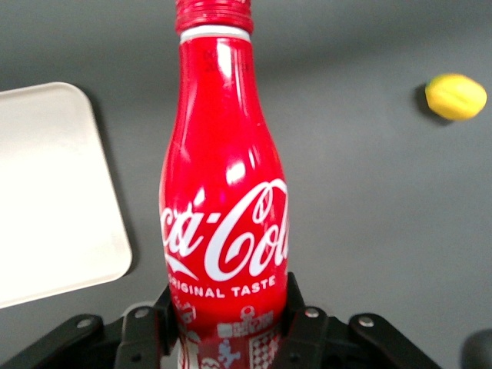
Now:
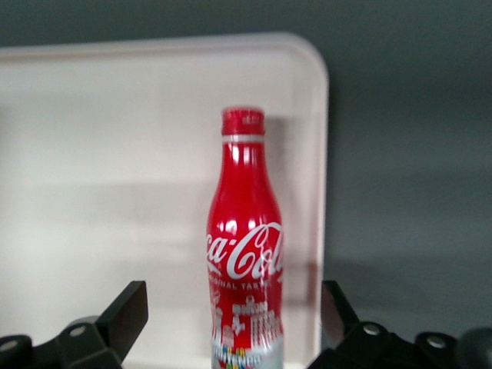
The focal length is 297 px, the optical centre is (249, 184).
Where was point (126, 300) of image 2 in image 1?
on the gripper
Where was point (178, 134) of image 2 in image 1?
[15, 146]
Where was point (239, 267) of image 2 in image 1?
moved
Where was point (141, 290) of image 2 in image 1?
on the gripper
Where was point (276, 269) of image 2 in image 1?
moved
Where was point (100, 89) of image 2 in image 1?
out of view
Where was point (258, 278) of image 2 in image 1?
moved
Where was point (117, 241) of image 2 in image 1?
out of view
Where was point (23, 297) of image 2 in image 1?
out of view
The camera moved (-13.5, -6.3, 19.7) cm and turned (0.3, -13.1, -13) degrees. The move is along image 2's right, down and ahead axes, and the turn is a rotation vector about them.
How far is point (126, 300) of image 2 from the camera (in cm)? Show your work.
Match in image 1: it moves with the camera, so can't triangulate
Estimated depth ~ 11.9 cm
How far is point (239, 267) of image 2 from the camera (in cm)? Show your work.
Match in image 1: it moved, so can't triangulate
Estimated depth ~ 18.4 cm
